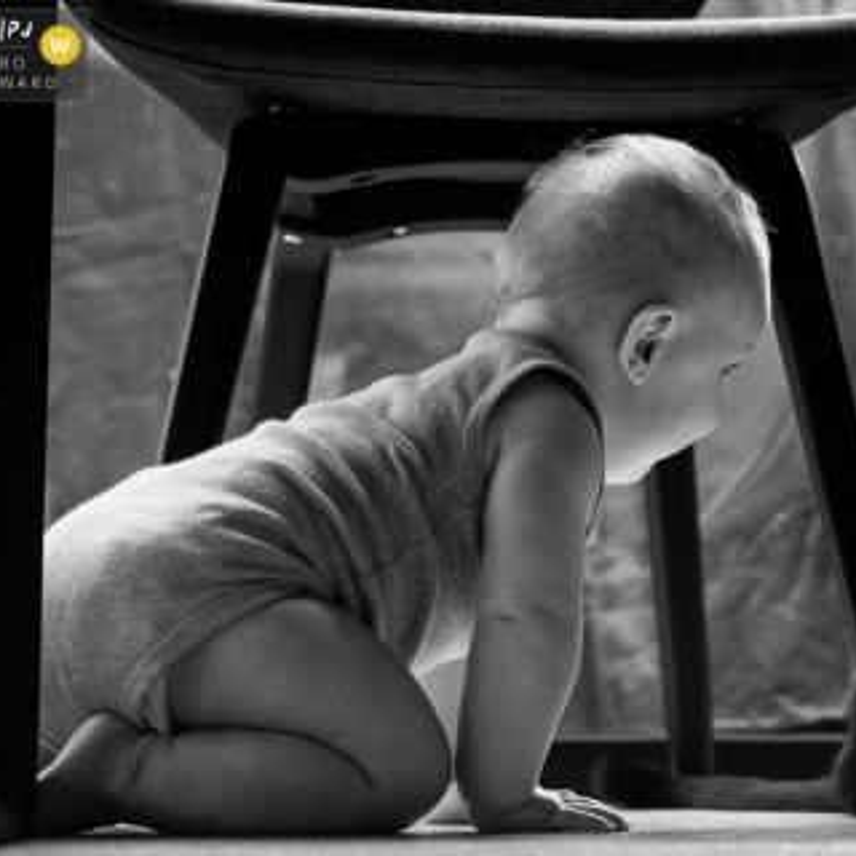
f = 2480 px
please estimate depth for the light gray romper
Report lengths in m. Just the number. 1.26
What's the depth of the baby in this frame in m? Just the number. 1.31
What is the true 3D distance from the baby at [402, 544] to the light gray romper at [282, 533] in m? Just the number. 0.07
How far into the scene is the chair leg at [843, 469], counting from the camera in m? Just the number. 1.45
